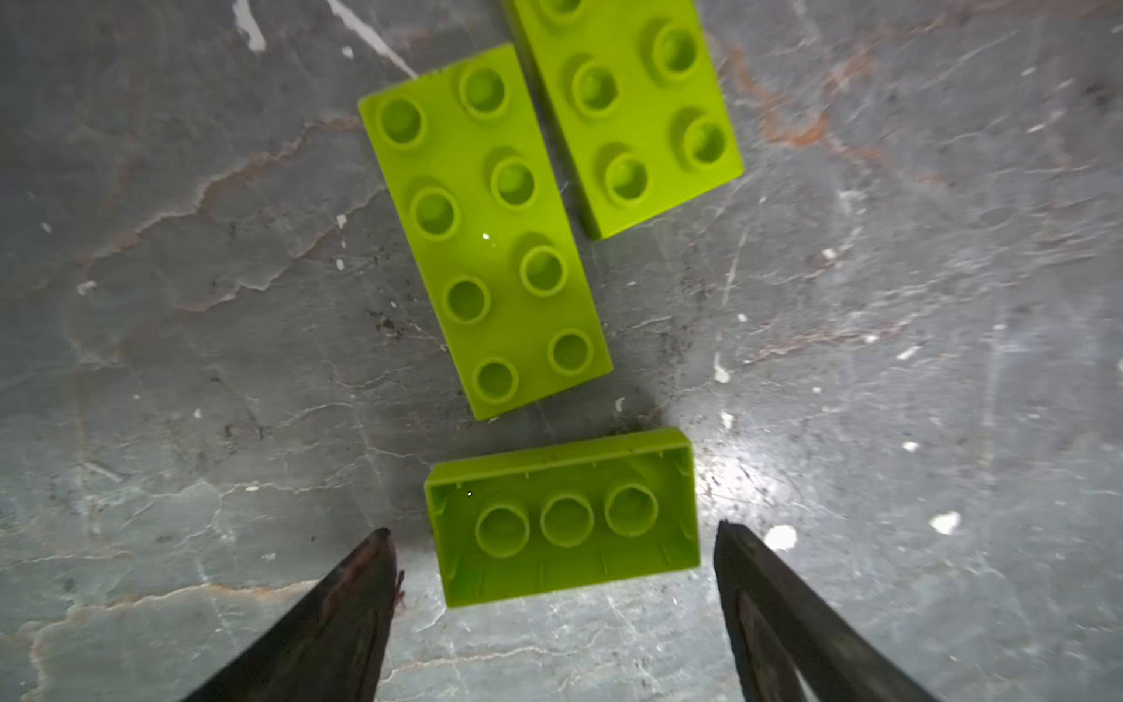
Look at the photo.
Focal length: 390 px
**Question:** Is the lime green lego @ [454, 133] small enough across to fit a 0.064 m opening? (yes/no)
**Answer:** Yes.

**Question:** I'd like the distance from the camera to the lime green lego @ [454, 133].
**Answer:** Roughly 76 mm from the viewpoint.

